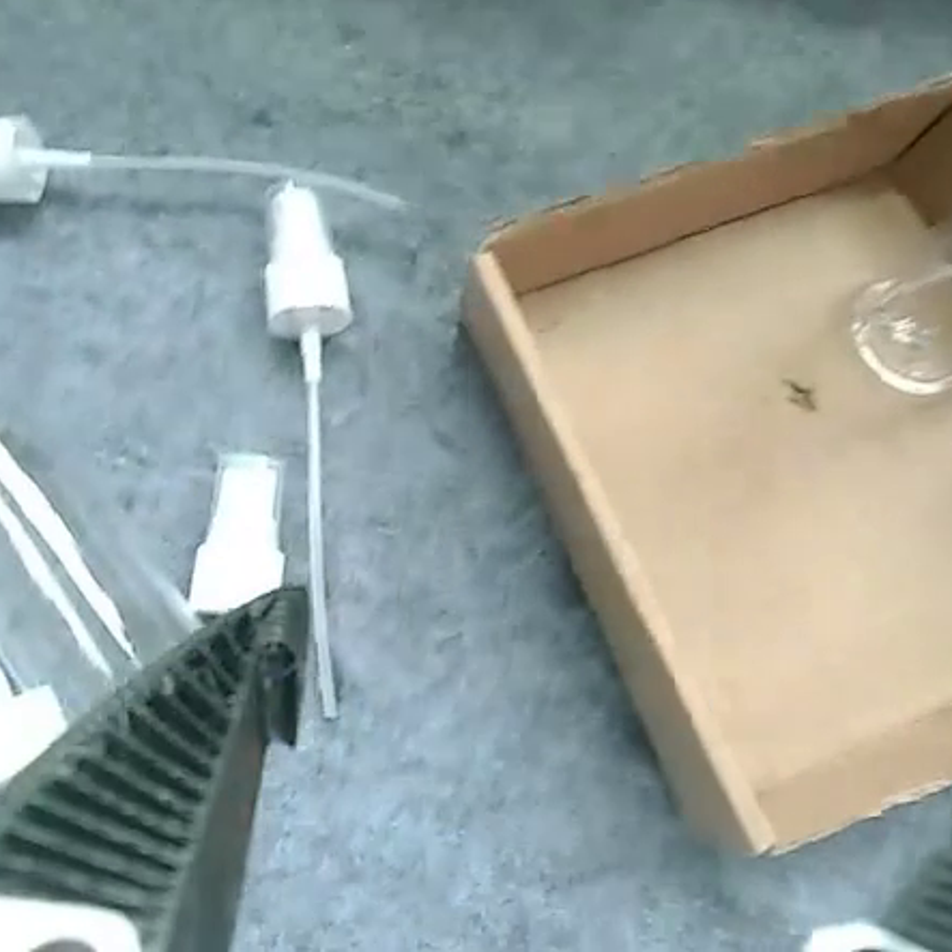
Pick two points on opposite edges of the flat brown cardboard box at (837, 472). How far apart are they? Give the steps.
Actual size: about 16.4 cm
Edge pixels: (732, 157), (942, 787)
Size in pixels = sqrt((942 - 732)^2 + (787 - 157)^2) = 664 px
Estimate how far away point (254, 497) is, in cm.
25.5
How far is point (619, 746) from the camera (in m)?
0.26
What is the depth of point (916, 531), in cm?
27.1
